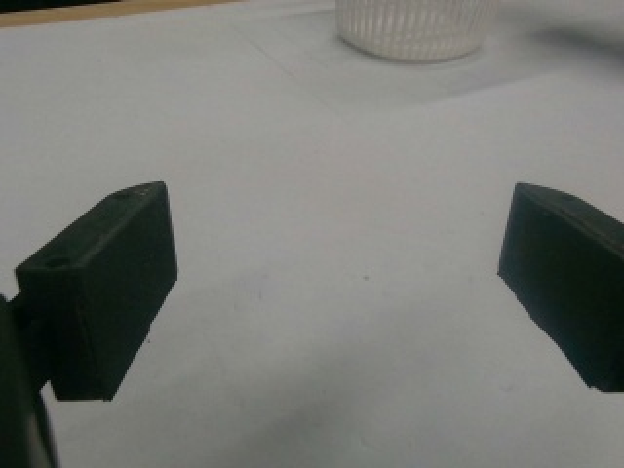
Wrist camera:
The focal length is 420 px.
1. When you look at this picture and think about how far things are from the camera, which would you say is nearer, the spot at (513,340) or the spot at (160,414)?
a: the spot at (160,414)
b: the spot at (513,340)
a
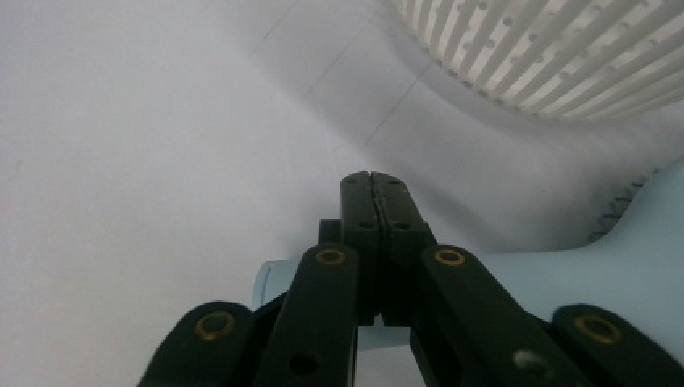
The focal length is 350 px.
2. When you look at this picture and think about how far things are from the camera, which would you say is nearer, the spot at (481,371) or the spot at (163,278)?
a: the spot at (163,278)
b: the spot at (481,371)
b
